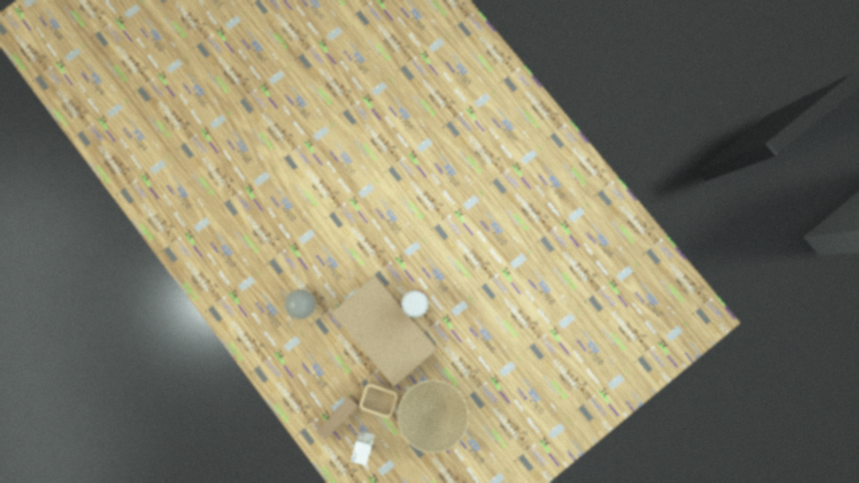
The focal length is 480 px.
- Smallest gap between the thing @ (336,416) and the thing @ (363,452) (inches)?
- 1.8 inches.
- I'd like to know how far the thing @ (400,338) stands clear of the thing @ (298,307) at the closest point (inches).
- 1.5 inches.
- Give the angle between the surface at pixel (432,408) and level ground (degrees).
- 0°.
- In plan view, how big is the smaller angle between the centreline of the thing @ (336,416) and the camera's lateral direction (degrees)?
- 46°.
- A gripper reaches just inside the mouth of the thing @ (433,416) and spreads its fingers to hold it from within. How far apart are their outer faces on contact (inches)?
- 5.6 inches.
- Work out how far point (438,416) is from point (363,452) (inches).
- 7.0 inches.
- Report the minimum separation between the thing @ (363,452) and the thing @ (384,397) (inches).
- 2.1 inches.
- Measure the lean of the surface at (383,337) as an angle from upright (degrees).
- 90°.
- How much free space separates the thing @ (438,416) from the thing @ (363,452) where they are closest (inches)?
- 2.7 inches.
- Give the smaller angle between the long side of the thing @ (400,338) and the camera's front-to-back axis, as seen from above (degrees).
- 39°.
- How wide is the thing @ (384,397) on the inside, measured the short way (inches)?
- 1.9 inches.
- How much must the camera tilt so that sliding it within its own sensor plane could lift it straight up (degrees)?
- 85°.
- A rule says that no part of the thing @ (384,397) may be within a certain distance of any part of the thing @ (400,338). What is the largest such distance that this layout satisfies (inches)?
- 0.4 inches.
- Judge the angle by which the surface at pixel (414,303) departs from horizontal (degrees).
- 0°.
